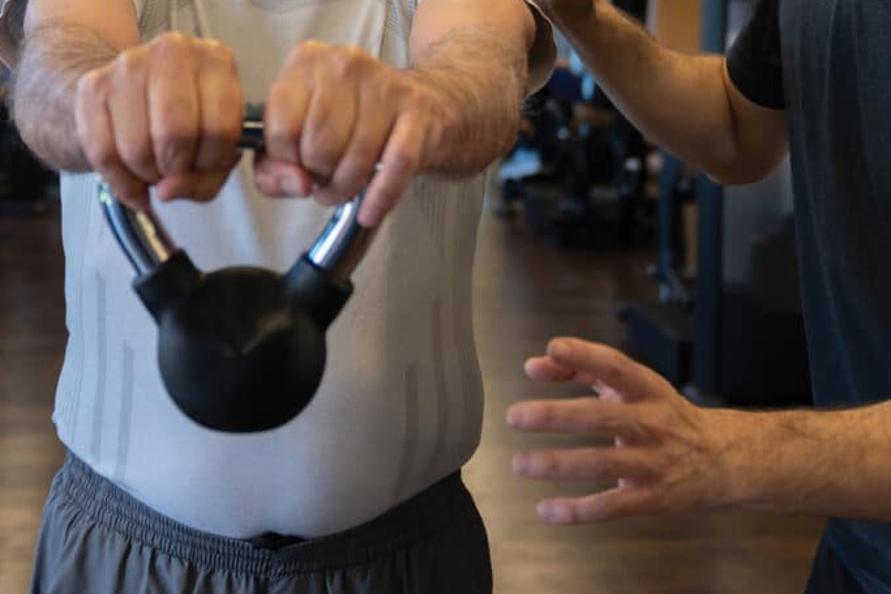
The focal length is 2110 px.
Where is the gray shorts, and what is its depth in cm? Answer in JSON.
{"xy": [256, 577], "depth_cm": 167.5}
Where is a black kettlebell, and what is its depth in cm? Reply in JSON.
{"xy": [241, 316], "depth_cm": 128.7}
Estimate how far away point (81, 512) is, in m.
1.726
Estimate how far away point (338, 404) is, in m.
1.646
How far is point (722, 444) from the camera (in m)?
1.507
